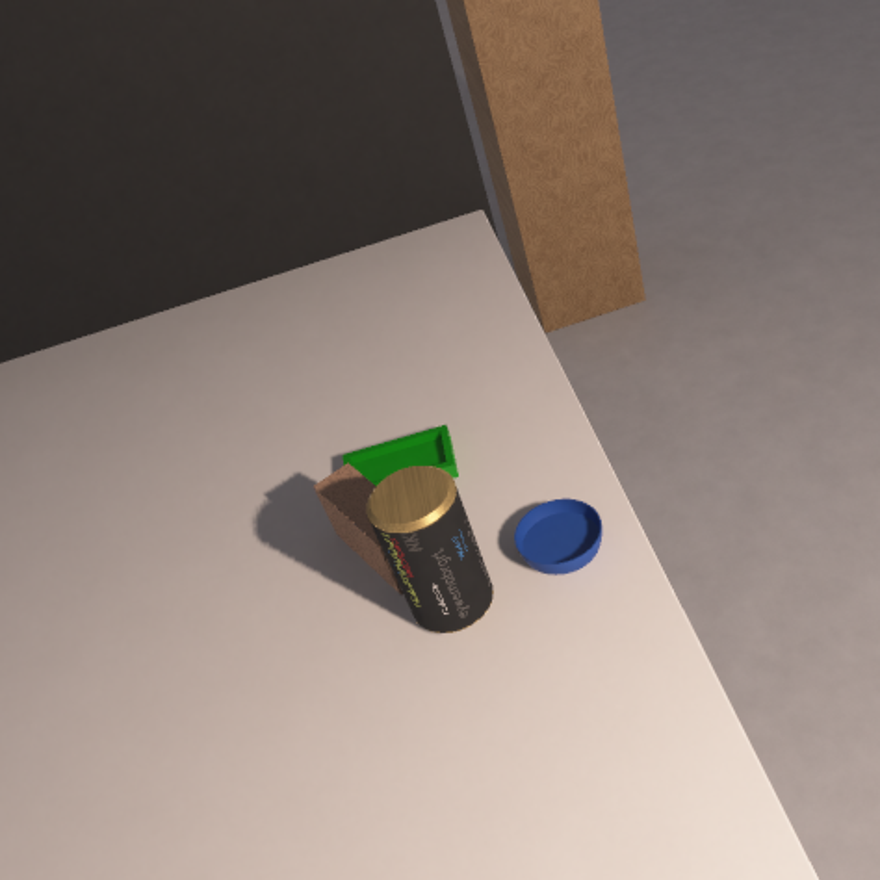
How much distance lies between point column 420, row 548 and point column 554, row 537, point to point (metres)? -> 0.15
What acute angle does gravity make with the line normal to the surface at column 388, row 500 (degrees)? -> 0
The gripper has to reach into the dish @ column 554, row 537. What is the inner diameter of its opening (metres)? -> 0.07
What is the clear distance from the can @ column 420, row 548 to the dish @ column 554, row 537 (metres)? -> 0.03
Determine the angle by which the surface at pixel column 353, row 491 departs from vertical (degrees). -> 90
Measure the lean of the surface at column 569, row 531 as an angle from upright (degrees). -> 90
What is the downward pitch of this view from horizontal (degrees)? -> 38
